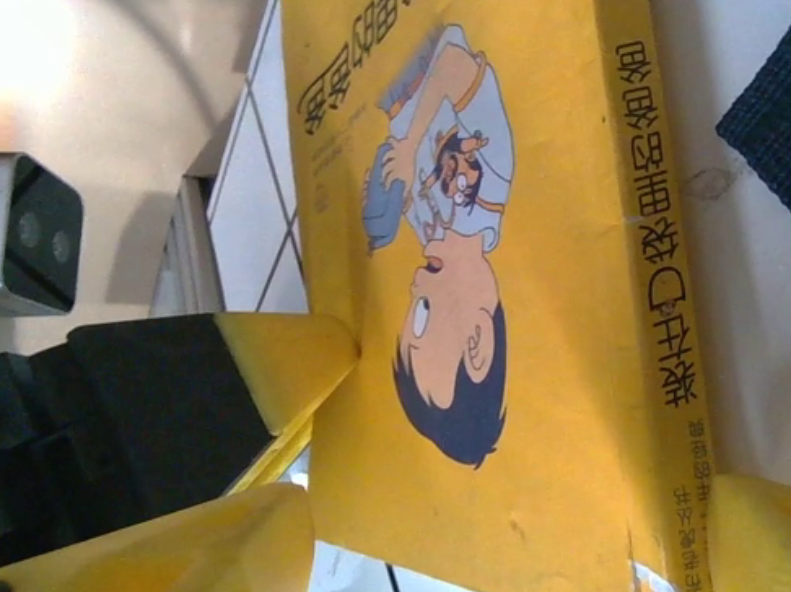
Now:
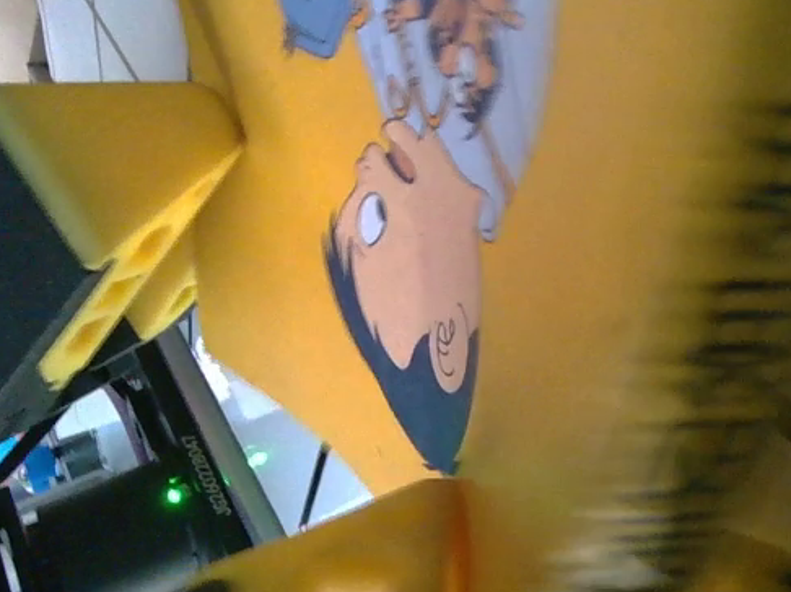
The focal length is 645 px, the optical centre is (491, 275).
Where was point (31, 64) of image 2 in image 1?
[186, 177]
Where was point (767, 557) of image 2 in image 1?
on the gripper
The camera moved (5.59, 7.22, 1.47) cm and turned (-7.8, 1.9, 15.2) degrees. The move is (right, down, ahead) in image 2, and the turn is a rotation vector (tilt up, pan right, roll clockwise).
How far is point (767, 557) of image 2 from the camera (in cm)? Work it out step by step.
In image 1: it moves with the camera, so can't triangulate
Depth by eye: about 6.6 cm
